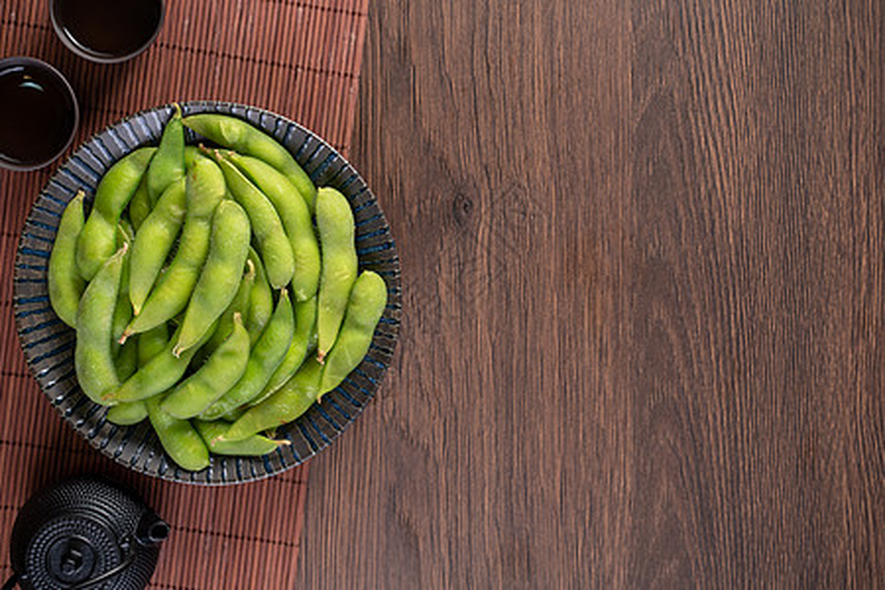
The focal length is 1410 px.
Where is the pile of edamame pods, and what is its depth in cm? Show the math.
Pixel: (211, 292)
Opposite edges: (176, 107), (246, 453)
Apparent size = sqrt((246 - 176)^2 + (453 - 107)^2) = 353 px
Physical size: about 14.5 cm
Distance = focal length * physical size / apparent size = 1410 * 14.5 / 353 = 57.9 cm
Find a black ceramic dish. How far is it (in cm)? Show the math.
Pixel: (61, 337)
Opposite edges: (14, 290), (400, 313)
Apparent size = sqrt((400 - 14)^2 + (313 - 290)^2) = 387 px
Physical size: about 16.2 cm
Distance = focal length * physical size / apparent size = 1410 * 16.2 / 387 = 59.0 cm
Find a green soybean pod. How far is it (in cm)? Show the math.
Pixel: (187, 250)
Opposite edges: (148, 329), (217, 166)
Apparent size = sqrt((217 - 148)^2 + (329 - 166)^2) = 177 px
Physical size: about 7.1 cm
Distance = focal length * physical size / apparent size = 1410 * 7.1 / 177 = 56.6 cm
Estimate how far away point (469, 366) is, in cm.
63.9
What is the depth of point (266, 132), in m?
0.595
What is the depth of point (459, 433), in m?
0.640
